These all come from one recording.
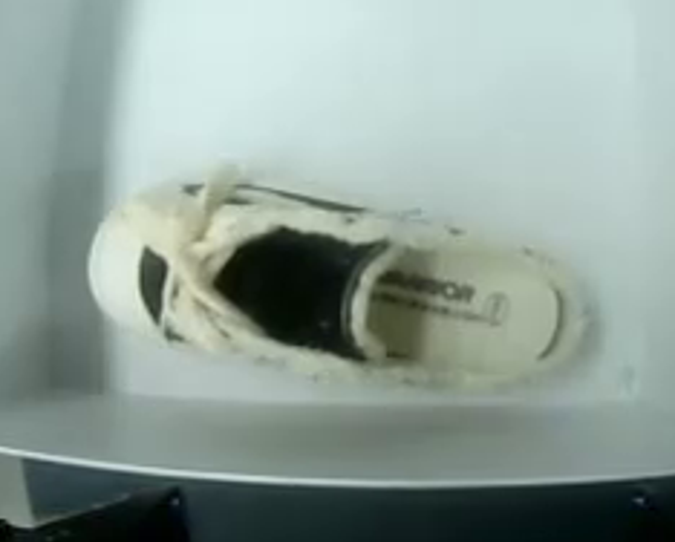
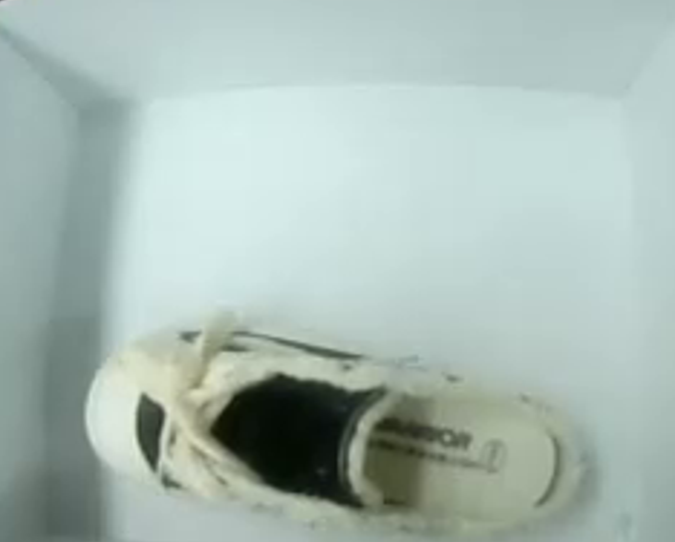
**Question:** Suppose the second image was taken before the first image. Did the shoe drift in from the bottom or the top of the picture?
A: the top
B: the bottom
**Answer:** B

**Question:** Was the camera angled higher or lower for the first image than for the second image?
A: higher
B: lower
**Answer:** B

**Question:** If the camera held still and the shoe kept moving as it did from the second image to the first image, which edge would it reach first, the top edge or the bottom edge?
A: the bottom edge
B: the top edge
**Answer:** B

